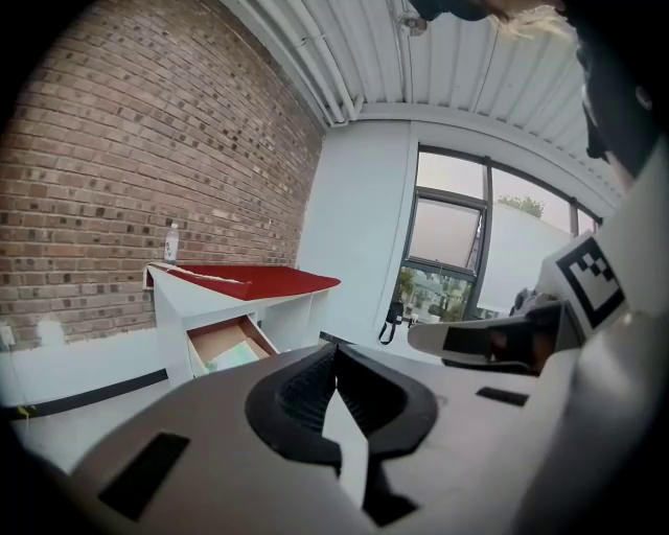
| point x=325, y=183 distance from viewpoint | 1.72 m |
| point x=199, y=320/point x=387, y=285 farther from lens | point x=387, y=285 |
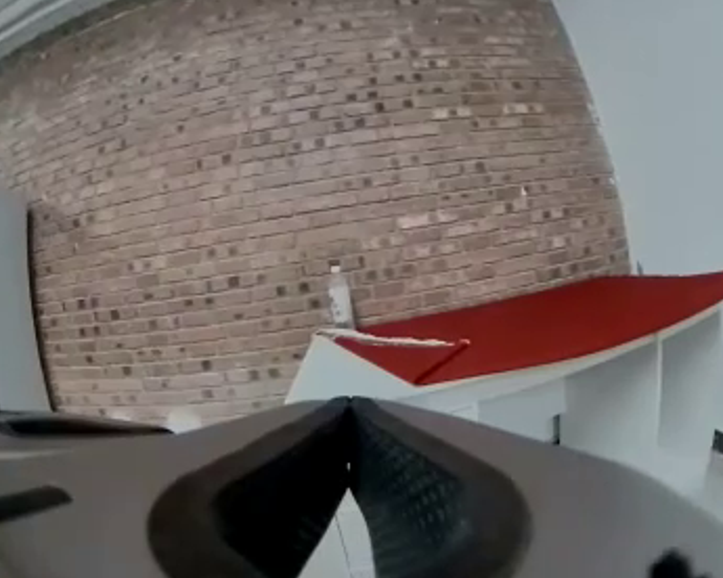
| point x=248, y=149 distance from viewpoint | 1.09 m |
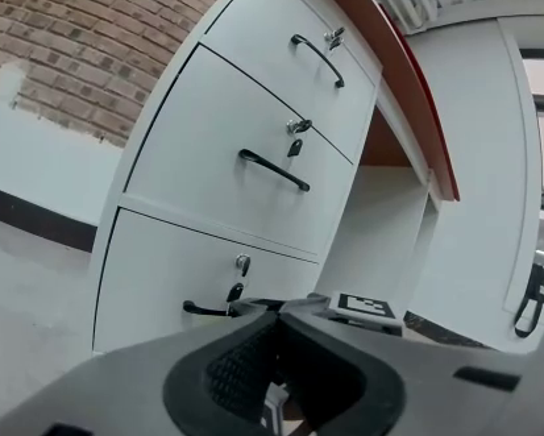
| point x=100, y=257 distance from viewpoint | 0.16 m |
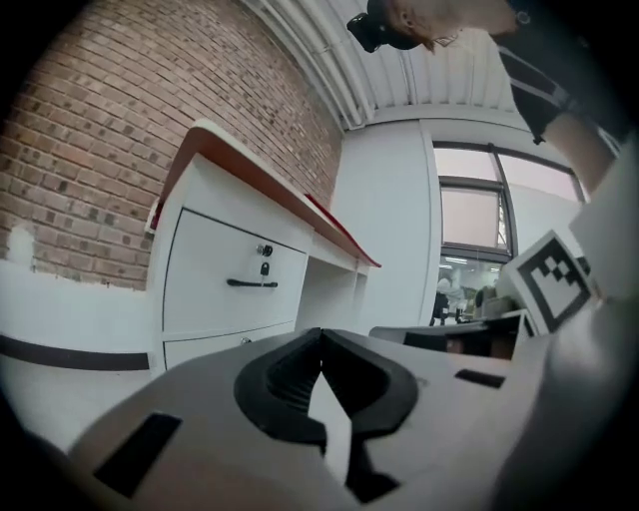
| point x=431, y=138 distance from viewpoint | 1.45 m |
